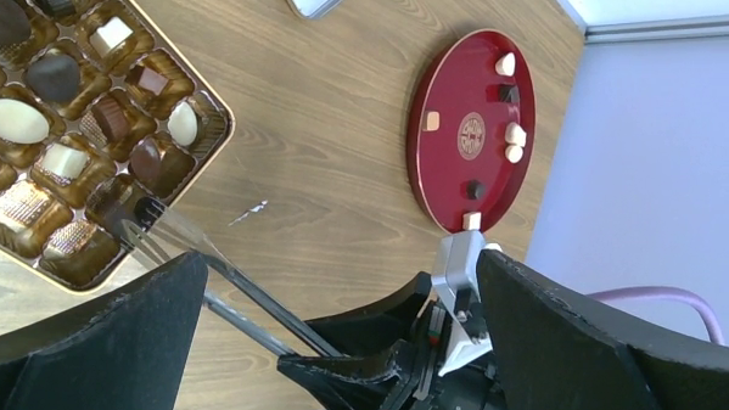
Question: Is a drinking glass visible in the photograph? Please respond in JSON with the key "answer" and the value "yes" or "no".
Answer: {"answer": "no"}

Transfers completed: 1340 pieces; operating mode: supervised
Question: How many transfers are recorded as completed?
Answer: 1340 pieces

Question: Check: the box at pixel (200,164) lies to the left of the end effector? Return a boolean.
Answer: true

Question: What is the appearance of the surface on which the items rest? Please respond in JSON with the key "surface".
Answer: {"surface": "brown wood-grain tabletop"}

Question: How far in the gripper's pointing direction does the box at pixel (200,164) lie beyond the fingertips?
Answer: 18.4 cm

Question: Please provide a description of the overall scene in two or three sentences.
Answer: A black gripper with two long, pronged metal utensils reaches toward a compartmented tray holding dark, brown and white pieces that resemble chocolates. A red oval plate with a central emblem lies on the same wood-grain surface and holds several small light and dark pieces. A pale panel and part of a purplish cable are visible on the right.

